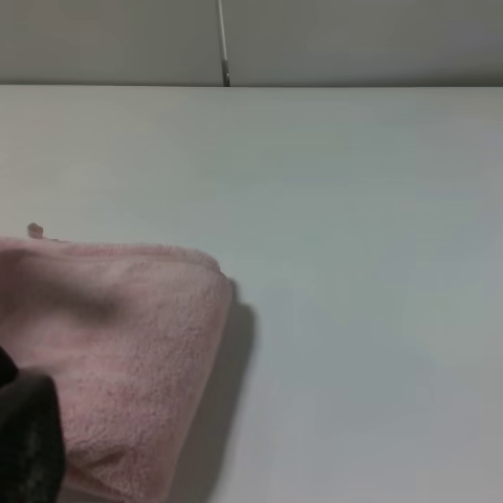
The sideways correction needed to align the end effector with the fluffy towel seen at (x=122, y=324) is 10.4 cm to the left.
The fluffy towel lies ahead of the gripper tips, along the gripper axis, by 25.9 cm.
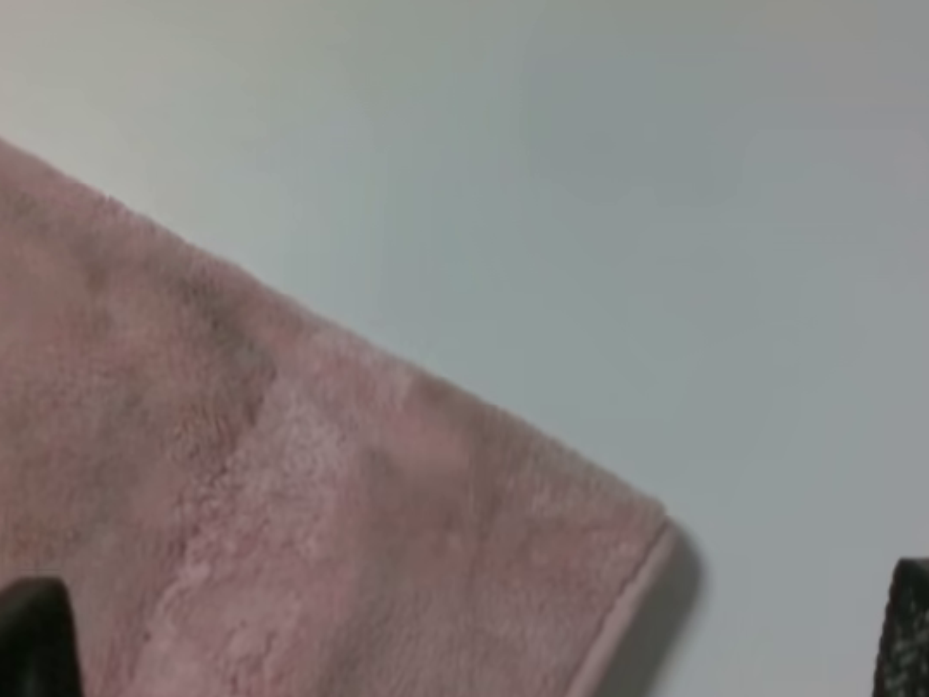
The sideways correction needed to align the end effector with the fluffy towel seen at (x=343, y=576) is 2.7 cm to the left.
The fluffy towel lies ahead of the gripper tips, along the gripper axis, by 11.6 cm.
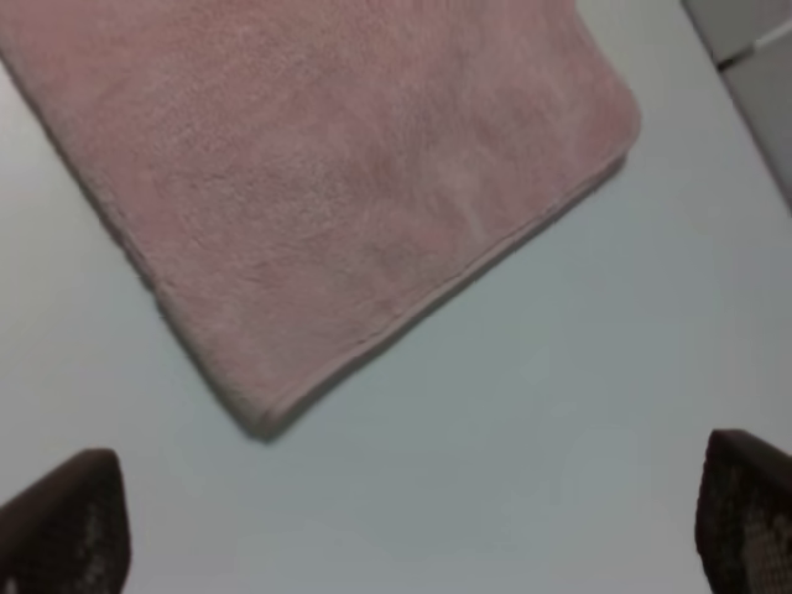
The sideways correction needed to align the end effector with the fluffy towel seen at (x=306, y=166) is 4.4 cm to the left.
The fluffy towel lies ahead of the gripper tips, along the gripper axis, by 24.2 cm.
